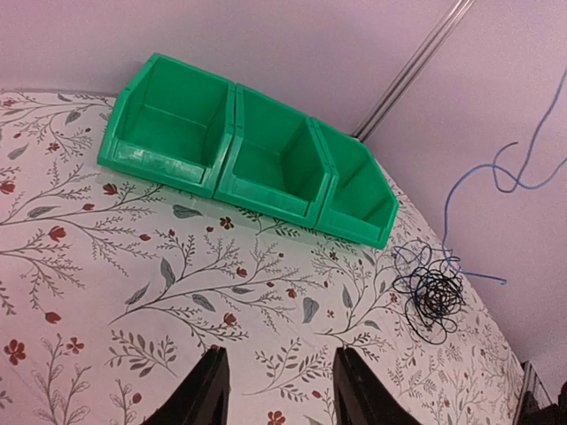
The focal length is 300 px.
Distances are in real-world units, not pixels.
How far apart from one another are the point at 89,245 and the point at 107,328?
0.243ft

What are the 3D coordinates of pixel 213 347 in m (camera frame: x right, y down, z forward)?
(-0.054, 0.110, 0.218)

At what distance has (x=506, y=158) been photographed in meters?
0.53

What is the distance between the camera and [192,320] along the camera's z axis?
22.5cm

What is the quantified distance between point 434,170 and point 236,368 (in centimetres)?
64.4

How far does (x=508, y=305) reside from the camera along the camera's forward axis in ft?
1.73

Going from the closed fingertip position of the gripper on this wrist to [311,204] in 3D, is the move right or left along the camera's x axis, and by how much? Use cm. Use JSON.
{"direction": "right", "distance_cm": 3.4}

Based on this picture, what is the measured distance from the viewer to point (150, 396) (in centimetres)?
16.7

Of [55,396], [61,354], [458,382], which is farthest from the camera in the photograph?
[458,382]

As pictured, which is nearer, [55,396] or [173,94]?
[55,396]

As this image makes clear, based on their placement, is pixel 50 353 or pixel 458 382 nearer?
pixel 50 353

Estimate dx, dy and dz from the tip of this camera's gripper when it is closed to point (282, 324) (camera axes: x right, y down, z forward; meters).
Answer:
(0.001, 0.056, 0.174)

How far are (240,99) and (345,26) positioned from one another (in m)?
0.30

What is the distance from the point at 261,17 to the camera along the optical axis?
16.06 inches

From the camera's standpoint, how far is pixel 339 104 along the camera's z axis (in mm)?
671

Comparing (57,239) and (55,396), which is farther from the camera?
(57,239)

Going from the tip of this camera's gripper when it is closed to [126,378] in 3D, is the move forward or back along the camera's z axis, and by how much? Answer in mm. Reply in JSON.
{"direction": "forward", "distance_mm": 73}

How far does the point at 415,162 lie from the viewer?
70.1cm

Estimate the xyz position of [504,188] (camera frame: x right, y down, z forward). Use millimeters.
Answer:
(491, -44, 538)

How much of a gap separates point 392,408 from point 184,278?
0.22 metres

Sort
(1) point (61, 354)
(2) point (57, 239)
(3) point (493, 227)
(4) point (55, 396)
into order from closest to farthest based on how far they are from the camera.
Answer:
(4) point (55, 396) → (1) point (61, 354) → (2) point (57, 239) → (3) point (493, 227)

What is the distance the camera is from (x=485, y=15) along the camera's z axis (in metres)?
0.51

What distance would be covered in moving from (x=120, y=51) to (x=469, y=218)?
748 mm

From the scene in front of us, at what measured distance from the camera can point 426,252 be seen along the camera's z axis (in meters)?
0.52

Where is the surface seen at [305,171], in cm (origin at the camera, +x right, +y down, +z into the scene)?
(3.1, -4.7, 37.8)

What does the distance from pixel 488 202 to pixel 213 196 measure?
1.960ft

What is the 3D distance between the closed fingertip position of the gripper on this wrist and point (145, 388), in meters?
0.14
